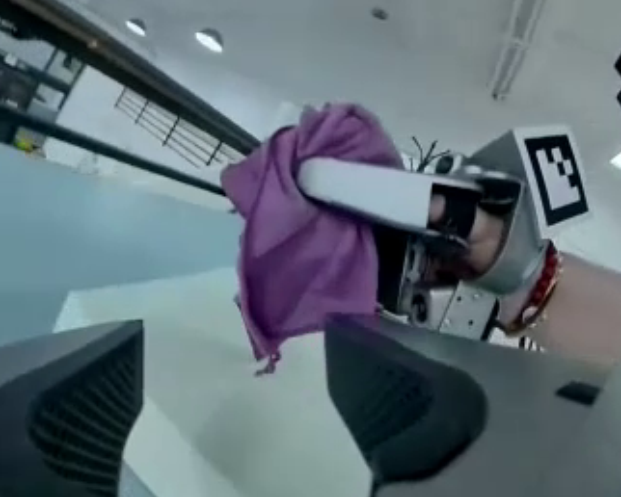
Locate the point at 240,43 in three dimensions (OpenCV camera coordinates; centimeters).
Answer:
(-116.0, -372.7, 431.9)

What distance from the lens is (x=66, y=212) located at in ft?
1.02

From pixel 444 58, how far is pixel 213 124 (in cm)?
399.8

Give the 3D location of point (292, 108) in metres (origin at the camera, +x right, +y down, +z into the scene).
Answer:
(-0.239, -2.298, 4.453)

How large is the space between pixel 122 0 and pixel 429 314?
7.29 metres

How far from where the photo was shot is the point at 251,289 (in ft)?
0.56

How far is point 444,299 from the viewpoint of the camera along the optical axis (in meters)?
0.18

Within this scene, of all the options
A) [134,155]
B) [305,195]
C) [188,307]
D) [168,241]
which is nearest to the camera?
[305,195]

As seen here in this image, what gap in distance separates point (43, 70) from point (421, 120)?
7.41 metres

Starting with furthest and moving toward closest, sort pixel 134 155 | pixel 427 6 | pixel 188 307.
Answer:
pixel 427 6
pixel 134 155
pixel 188 307

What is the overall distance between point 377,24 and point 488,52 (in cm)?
147.7

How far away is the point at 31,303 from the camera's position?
0.18 metres

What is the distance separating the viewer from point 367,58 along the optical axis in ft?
12.52

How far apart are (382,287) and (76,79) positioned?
741.7 centimetres

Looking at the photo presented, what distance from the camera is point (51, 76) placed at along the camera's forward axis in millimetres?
3834

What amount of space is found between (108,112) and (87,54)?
22.156 ft

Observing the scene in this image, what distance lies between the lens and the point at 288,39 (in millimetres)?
3995

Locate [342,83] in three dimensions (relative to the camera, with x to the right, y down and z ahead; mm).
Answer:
(590, -2507, 4087)

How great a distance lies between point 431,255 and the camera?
210mm

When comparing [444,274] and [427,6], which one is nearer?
[444,274]

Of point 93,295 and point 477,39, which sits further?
point 477,39

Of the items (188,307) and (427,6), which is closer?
(188,307)

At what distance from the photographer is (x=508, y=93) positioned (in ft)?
11.00
